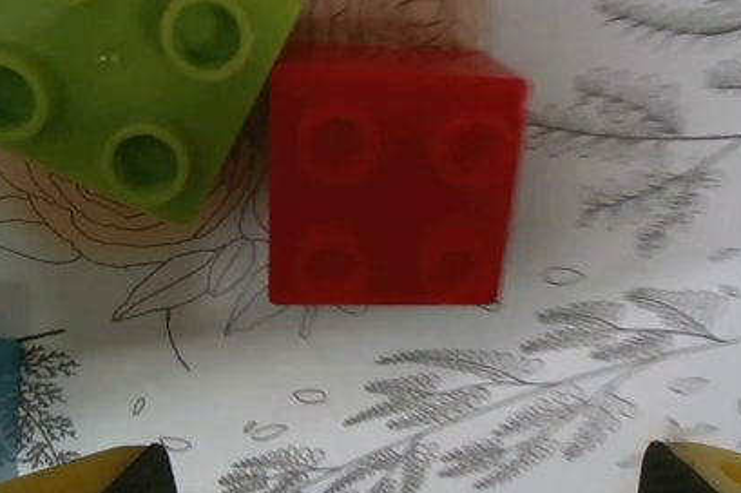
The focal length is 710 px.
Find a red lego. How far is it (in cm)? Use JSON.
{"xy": [394, 140], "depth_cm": 8.5}
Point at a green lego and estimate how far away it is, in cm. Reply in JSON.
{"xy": [116, 46], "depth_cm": 7.7}
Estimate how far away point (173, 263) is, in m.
0.109
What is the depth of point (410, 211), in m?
0.089
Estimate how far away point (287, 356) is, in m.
0.118
